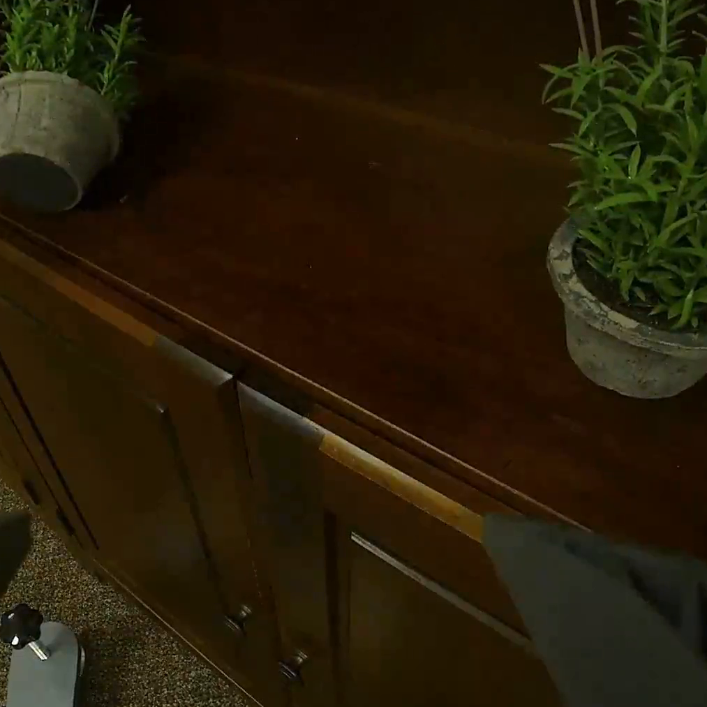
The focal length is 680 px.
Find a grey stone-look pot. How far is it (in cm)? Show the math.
Location: (54, 127)
Edges: (49, 72), (57, 210)
Apparent size = √((57 − 49)² + (210 − 72)²) = 138 px
Actual size ≈ 9.3 cm
Depth = focal length × actual size / apparent size = 680 × 9.3 / 138 = 45.8 cm
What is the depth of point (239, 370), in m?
0.36
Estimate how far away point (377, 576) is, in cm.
37.2
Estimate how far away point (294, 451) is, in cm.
35.1
